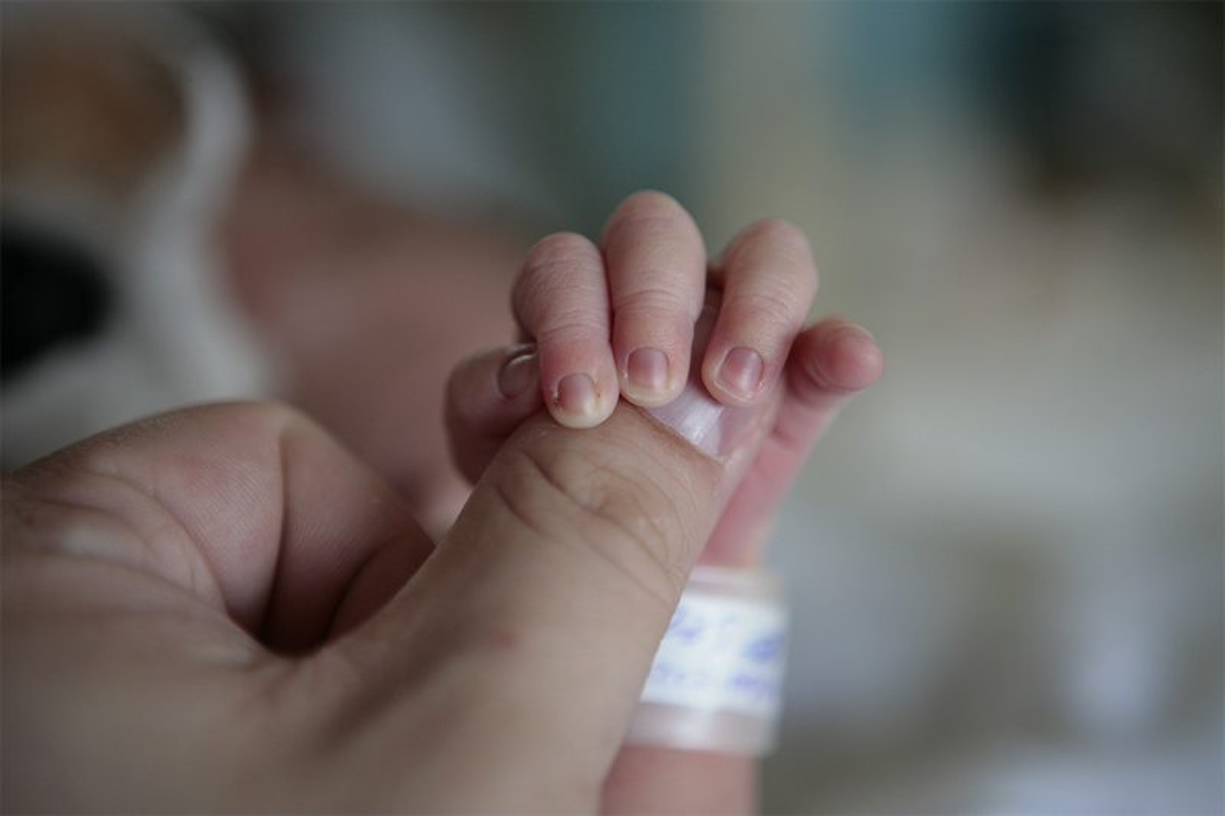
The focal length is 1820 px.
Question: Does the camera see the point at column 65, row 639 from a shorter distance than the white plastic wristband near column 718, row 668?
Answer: yes

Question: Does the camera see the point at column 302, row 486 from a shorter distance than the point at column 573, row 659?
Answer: no

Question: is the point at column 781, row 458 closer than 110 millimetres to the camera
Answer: no

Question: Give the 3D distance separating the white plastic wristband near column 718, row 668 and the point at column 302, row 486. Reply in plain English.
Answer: Around 47 millimetres.

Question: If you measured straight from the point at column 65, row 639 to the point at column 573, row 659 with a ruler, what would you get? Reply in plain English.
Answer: The distance is about 36 millimetres.

